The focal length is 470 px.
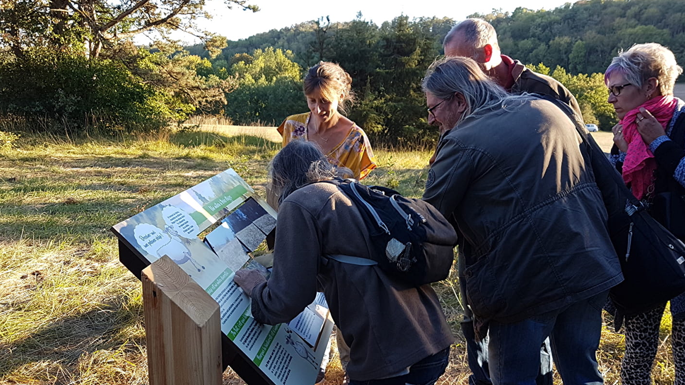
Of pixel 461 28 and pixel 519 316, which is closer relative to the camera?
pixel 519 316

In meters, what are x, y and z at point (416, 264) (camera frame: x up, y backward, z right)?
(-0.24, -1.54, 0.24)

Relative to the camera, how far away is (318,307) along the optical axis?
241cm

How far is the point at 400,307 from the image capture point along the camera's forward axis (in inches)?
62.1

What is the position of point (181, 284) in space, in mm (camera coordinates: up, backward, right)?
(-266, -1359, -464)

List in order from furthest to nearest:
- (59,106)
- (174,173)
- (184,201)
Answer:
(59,106) → (174,173) → (184,201)

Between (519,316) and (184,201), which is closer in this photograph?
(519,316)

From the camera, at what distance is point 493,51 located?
2.45 meters

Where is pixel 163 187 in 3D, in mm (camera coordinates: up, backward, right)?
(77, -7579, -2880)

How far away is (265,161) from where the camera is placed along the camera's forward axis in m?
11.1

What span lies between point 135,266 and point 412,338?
1.00m

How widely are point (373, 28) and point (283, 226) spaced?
680 inches

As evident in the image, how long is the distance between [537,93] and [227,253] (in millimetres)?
1589

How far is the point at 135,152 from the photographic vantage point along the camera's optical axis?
11.4 m

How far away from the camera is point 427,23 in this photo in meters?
18.2

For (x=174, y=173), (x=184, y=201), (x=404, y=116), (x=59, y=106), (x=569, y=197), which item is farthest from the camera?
(x=404, y=116)

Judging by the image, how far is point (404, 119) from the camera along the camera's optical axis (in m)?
17.4

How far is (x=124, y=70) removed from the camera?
15.3 meters

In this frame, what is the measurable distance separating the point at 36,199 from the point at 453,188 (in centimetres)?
650

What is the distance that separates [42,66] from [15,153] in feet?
16.4

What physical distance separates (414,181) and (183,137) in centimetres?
921

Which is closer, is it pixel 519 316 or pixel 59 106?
pixel 519 316

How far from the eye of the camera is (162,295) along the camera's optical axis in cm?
128
